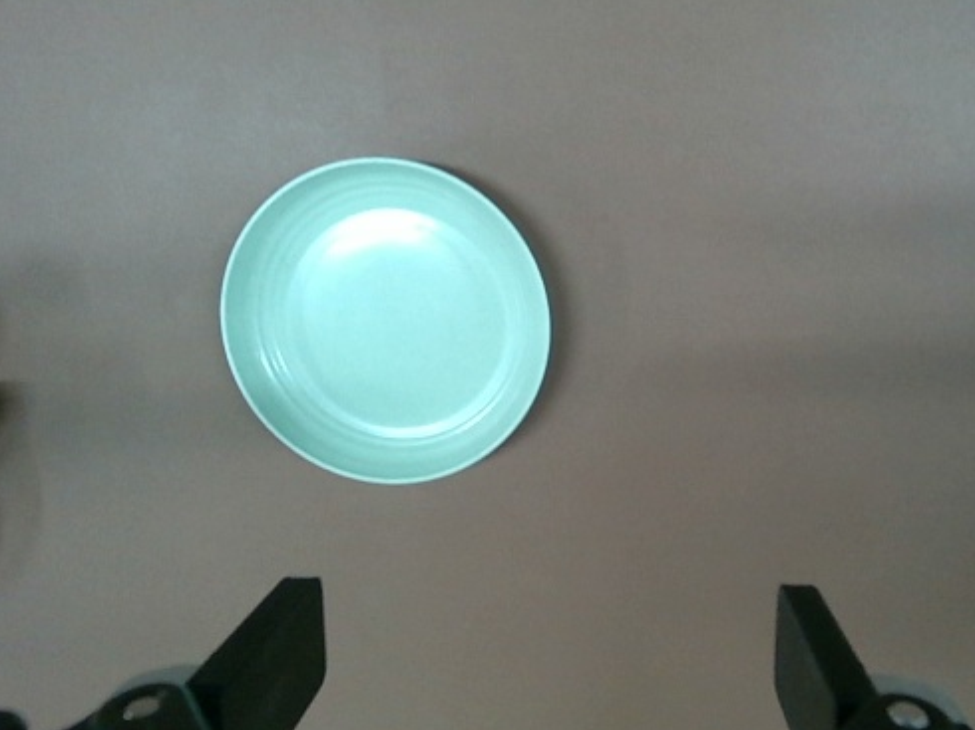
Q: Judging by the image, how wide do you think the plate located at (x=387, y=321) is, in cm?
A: 19.9 cm
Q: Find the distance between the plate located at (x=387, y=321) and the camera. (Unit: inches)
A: 19.0 in
